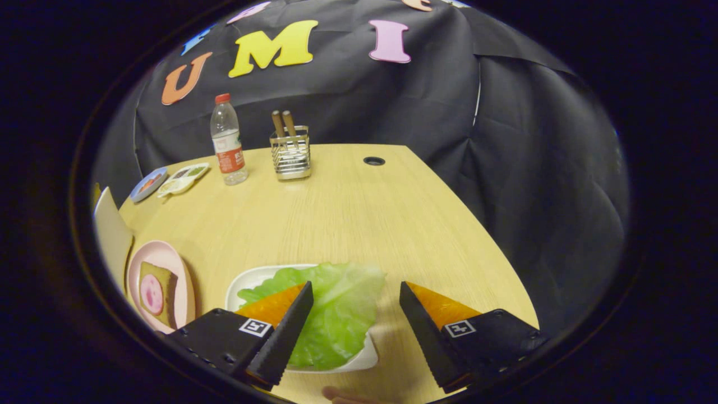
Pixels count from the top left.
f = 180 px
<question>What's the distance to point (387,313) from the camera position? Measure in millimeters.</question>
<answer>155 mm</answer>
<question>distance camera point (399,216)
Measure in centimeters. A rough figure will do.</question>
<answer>29 cm</answer>
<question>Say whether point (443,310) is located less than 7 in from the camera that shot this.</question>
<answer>yep</answer>
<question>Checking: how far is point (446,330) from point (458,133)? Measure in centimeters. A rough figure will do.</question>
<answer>83 cm</answer>
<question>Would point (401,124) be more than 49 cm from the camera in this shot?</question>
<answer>yep</answer>
